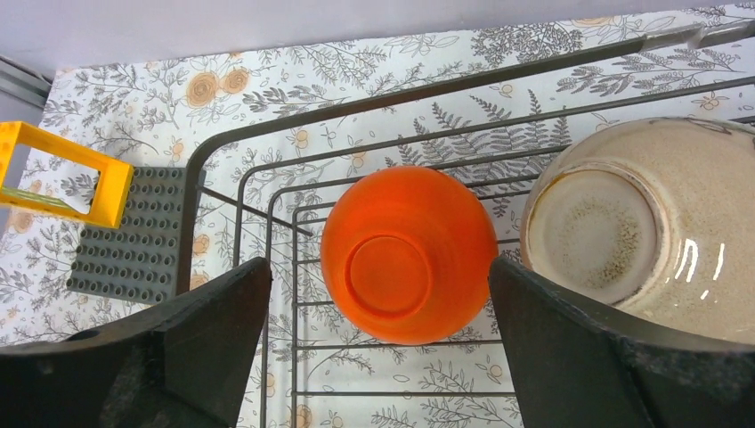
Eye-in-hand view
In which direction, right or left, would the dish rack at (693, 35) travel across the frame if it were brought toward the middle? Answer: left
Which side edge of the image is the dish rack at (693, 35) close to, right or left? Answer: right
